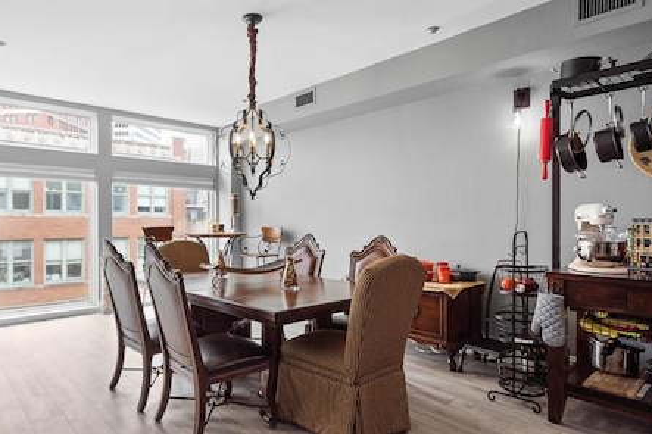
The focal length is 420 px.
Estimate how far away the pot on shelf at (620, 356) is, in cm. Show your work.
Edge pixels: (590, 352), (640, 362)
True size ≈ 31.7 cm
Size in the image = √((640 − 590)² + (362 − 352)²) = 51 px
Depth = focal length × true size / size in the image = 420 × 31.7 / 51 = 261.1 cm
